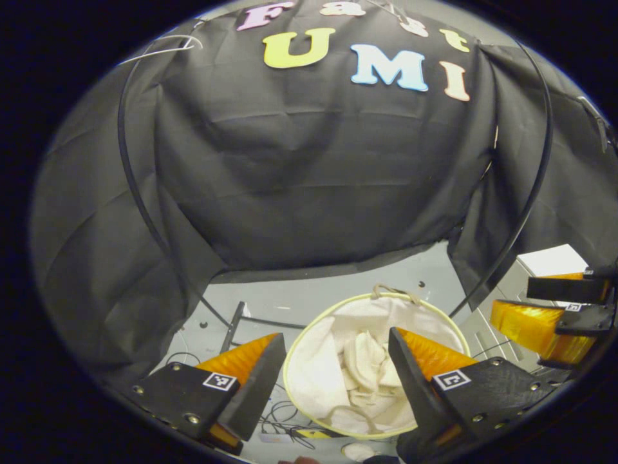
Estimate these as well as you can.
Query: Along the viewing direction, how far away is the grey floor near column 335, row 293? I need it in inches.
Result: 38.5 in
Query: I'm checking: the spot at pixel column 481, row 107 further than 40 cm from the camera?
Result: Yep
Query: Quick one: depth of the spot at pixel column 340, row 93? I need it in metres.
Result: 0.631 m
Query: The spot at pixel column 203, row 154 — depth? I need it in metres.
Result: 0.727 m
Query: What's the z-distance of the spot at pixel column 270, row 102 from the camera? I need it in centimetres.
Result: 64.2 cm
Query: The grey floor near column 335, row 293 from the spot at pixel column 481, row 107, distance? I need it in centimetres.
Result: 131.2 cm
